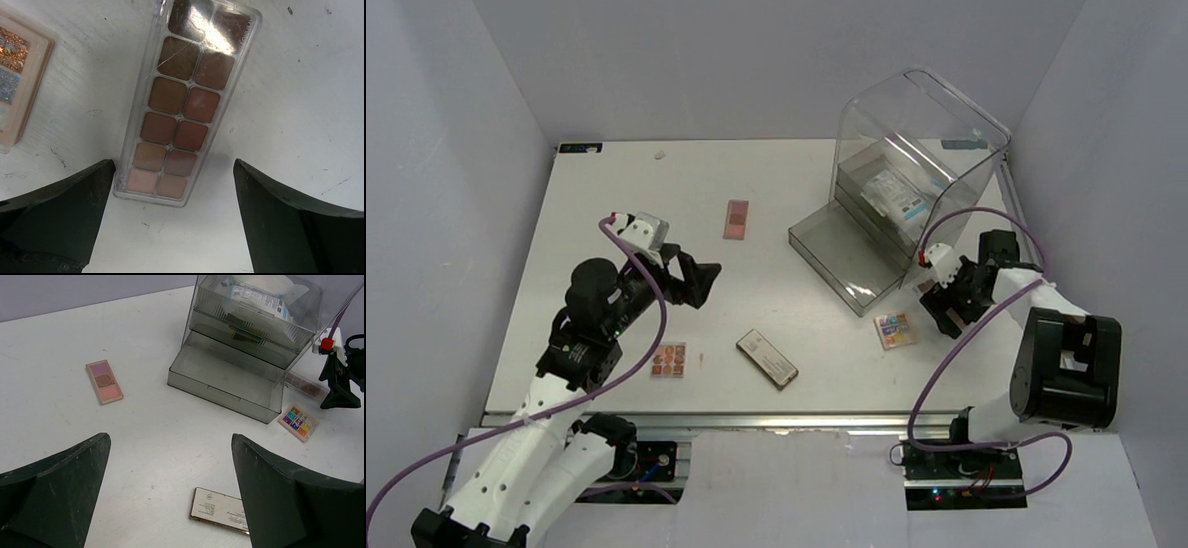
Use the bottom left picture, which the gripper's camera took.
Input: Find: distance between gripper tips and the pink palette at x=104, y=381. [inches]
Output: 14.0 in
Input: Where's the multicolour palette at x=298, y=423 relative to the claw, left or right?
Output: right
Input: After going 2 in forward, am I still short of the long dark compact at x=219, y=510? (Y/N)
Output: N
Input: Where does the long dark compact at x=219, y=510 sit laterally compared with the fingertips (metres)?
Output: right 0.073 m
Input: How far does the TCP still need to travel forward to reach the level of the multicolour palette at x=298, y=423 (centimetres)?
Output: 21.4 cm
